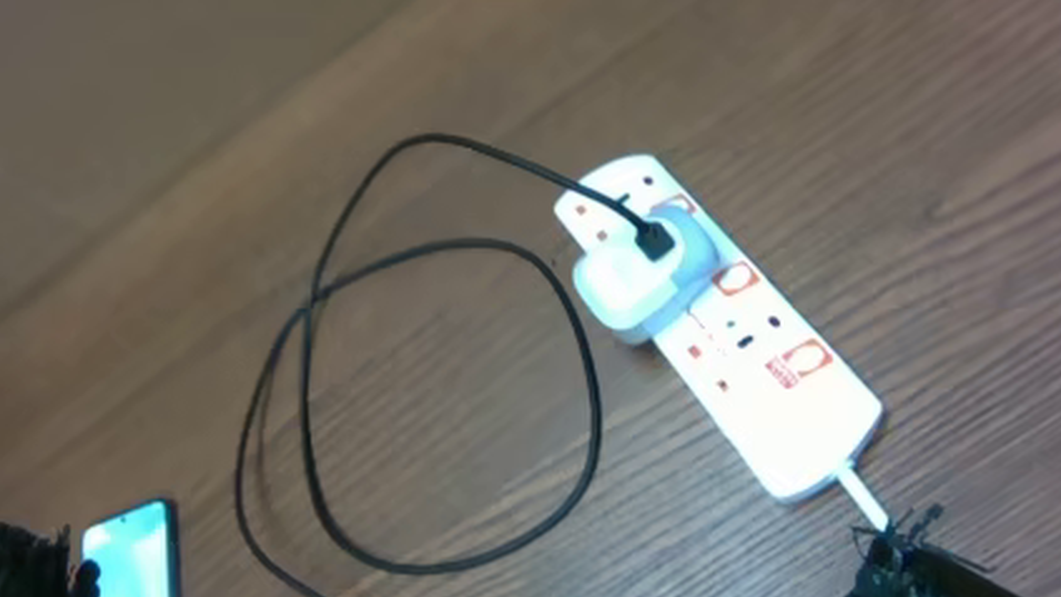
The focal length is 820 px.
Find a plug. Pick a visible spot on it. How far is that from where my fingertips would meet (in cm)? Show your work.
Where the fingertips would meet: pixel (462, 574), depth ≈ 9.5 cm
Plug: pixel (640, 279), depth ≈ 40.0 cm
Forward = object depth - fingertip depth = 40.0 - 9.5 = 30.5 cm
Right of the fingertips ≈ 8.7 cm
Down from the fingertips ≈ -3.3 cm
Total distance = √(forward² + right² + down²) = √(30.5² + 8.7² + (-3.3)²) = 31.9 cm
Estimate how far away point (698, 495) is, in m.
0.404
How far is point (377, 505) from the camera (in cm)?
47.6
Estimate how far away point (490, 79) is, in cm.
57.2
